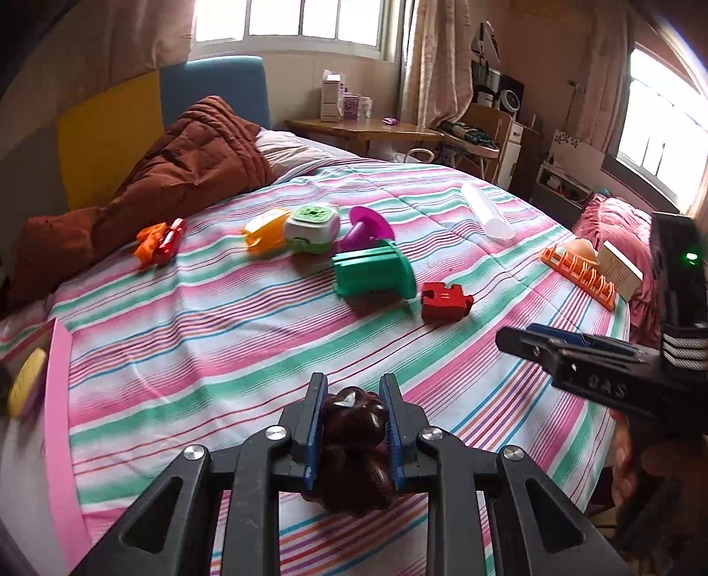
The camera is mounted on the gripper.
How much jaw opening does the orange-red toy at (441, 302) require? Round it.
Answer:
0.03 m
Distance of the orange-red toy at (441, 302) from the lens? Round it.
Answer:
0.21 m
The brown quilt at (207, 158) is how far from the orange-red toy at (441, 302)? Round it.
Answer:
0.41 m
